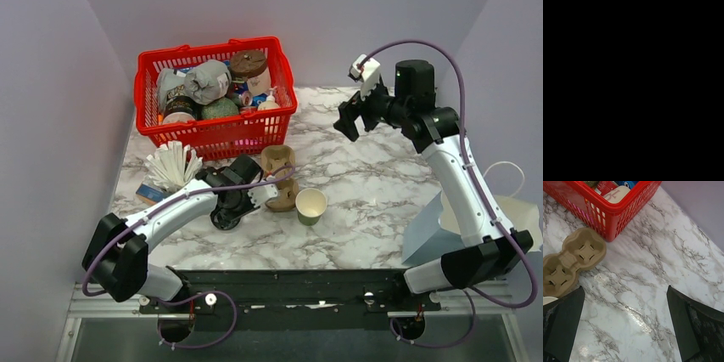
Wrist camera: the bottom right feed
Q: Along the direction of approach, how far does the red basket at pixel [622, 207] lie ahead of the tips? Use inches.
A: 6.6 in
